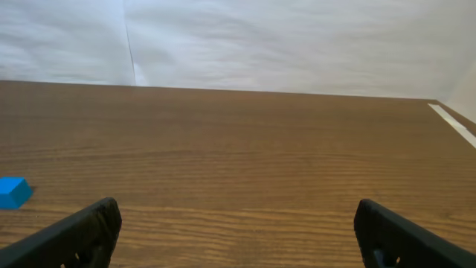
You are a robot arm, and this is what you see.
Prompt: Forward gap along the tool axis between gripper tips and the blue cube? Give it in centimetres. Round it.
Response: approx. 15 cm

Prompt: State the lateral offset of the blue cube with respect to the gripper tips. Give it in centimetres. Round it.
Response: 27 cm left

